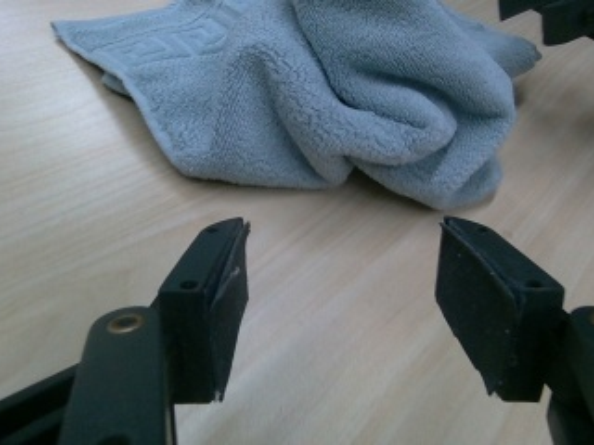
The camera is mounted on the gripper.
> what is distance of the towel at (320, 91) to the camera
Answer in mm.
roughly 187 mm
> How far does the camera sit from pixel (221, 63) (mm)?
roughly 196 mm
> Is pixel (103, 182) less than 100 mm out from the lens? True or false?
false
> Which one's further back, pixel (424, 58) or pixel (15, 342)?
pixel (424, 58)
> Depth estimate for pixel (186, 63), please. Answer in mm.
roughly 260 mm
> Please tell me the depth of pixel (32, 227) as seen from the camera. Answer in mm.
roughly 177 mm
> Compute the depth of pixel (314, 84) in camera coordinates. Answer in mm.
roughly 187 mm
